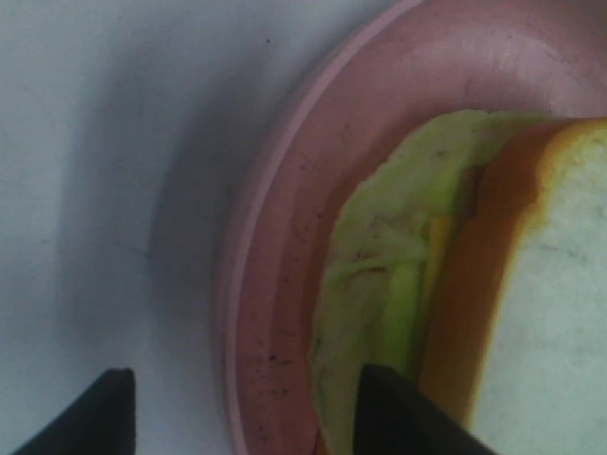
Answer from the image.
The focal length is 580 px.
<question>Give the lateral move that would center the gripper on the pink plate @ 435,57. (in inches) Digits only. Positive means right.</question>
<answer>2.3</answer>
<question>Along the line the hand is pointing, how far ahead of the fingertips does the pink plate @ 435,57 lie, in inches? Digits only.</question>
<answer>3.4</answer>
